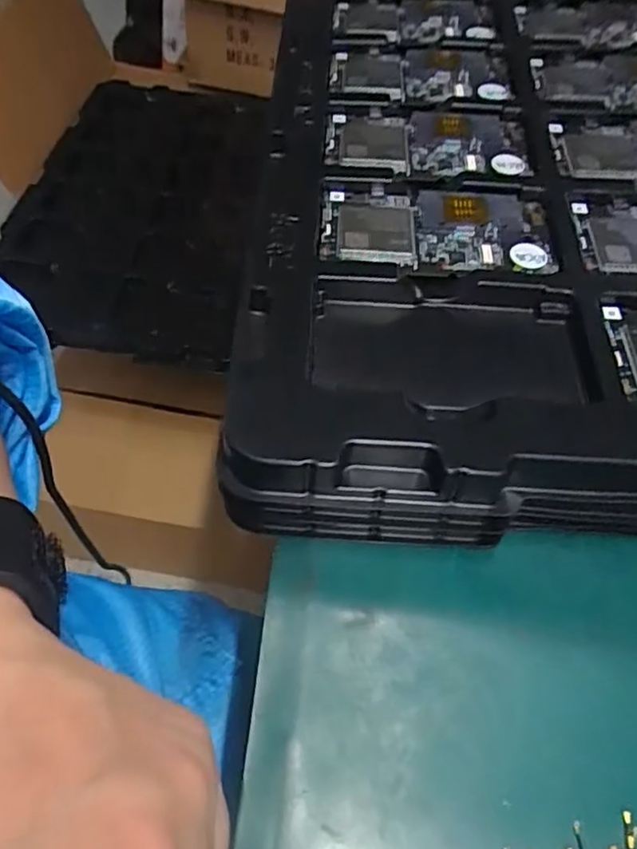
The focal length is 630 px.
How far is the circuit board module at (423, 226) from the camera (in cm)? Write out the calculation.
Edges: (321, 225), (548, 236)
Actual span ≈ 12.7 cm
Span in pixels = sqrt((548 - 321)^2 + (236 - 225)^2) = 227 px
Depth = focal length * actual span / span in pixels = 630 * 12.7 / 227 = 35.2 cm
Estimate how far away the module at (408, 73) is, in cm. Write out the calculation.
Edges: (330, 76), (506, 76)
Actual span ≈ 12.6 cm
Span in pixels = 506 - 330 = 176 px
Depth = focal length * actual span / span in pixels = 630 * 12.6 / 176 = 45.1 cm
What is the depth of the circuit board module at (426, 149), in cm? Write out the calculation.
Edges: (325, 145), (524, 145)
Actual span ≈ 12.7 cm
Span in pixels = 524 - 325 = 199 px
Depth = focal length * actual span / span in pixels = 630 * 12.7 / 199 = 40.2 cm
